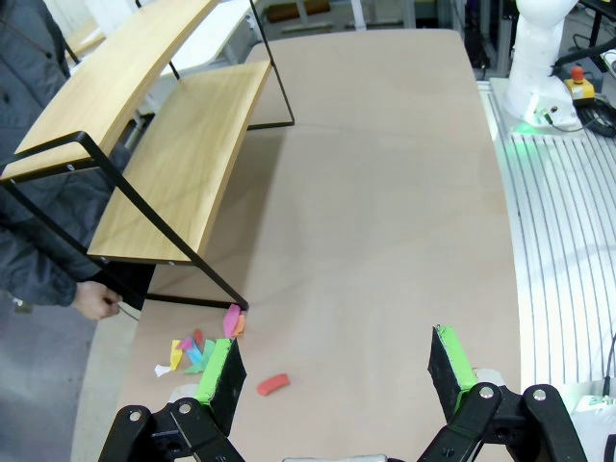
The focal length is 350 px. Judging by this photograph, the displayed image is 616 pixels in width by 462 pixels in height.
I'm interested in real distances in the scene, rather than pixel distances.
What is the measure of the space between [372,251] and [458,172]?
0.21 m

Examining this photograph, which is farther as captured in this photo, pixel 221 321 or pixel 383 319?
pixel 221 321

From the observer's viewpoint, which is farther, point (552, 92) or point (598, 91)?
point (598, 91)

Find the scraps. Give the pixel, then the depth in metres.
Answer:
(197, 351), 0.492 metres

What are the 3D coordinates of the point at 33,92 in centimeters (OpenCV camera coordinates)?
(-48.6, -25.2, 42.9)

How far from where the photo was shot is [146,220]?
0.43 metres

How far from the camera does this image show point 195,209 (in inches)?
16.57

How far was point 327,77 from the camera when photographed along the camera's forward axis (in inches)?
30.56

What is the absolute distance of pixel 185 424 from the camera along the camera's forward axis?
0.293 ft

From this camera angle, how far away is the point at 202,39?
3.584 ft

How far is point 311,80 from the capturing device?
0.79m

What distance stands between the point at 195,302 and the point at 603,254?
79.8 cm

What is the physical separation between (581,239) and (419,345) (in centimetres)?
46.7

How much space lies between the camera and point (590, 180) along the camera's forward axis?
2.088ft

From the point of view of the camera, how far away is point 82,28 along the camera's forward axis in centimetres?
190.7

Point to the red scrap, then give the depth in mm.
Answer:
(271, 384), 445 mm

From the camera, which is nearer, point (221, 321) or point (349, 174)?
point (221, 321)

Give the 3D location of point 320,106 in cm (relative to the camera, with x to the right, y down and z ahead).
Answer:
(1.8, -28.4, 72.3)

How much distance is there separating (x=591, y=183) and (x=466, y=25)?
6.100 ft

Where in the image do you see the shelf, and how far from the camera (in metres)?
(184, 144), 0.497 metres
